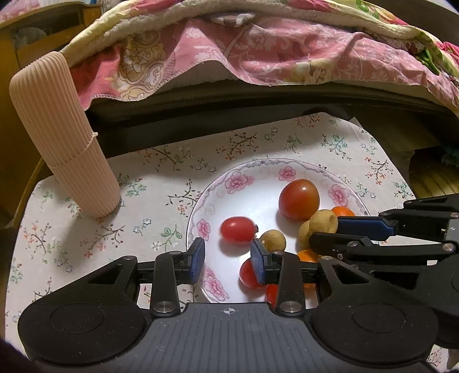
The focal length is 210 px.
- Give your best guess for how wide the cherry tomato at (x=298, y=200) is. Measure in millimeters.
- Roughly 39 millimeters.
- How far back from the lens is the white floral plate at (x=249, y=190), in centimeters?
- Roughly 22.7 centimeters.
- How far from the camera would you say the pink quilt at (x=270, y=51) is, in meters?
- Roughly 0.225 meters.
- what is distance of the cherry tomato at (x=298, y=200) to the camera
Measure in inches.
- Roughly 7.4 inches.
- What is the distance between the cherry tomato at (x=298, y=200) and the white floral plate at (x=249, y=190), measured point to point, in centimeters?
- Roughly 5.8 centimeters.
